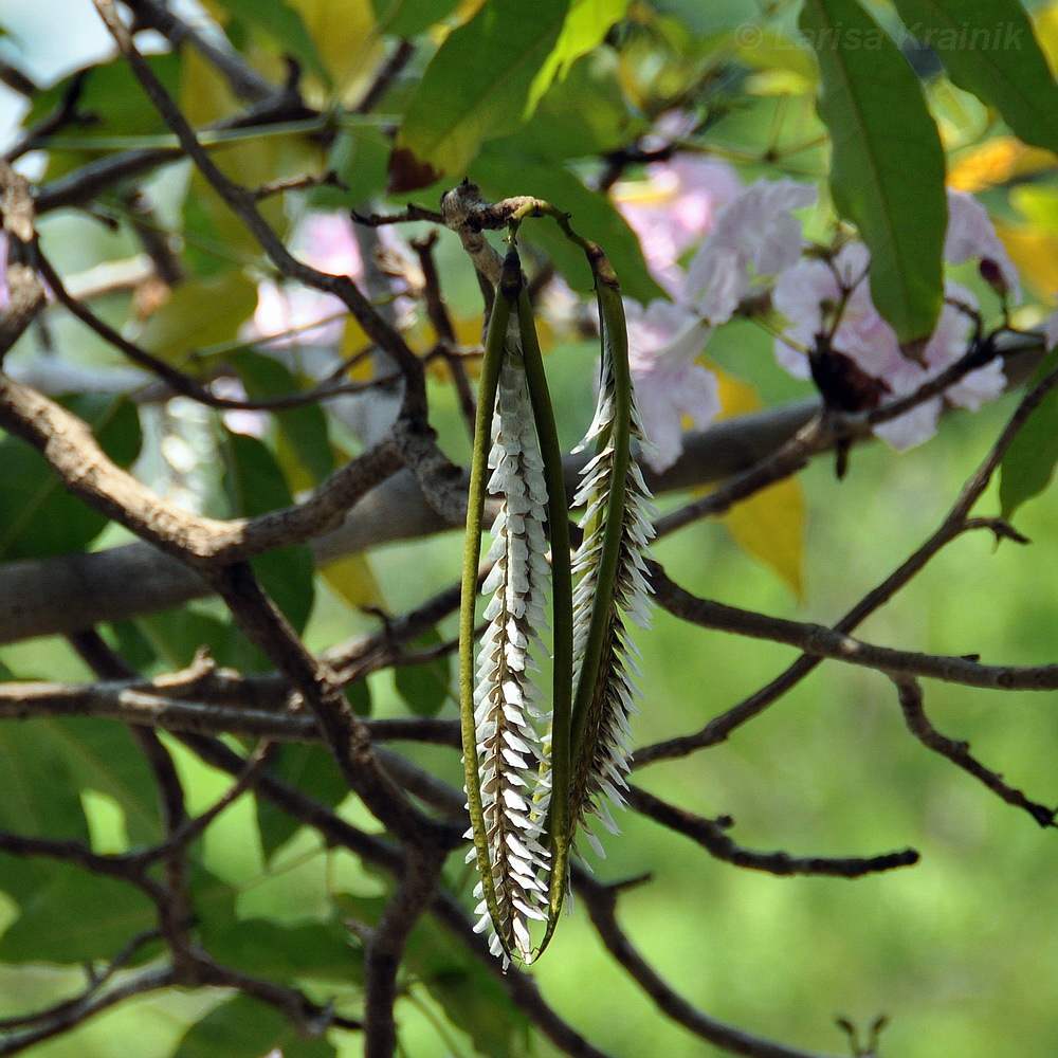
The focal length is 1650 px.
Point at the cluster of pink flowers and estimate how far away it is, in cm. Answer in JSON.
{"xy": [799, 296], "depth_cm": 48.7}
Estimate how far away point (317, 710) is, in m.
0.412
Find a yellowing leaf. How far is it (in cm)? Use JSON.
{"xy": [767, 507], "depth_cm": 60.0}
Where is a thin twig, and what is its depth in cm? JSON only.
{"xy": [753, 858], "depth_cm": 41.7}
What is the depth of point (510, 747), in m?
0.290
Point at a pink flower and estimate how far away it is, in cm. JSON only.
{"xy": [878, 340], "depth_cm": 48.0}
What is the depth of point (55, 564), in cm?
47.5
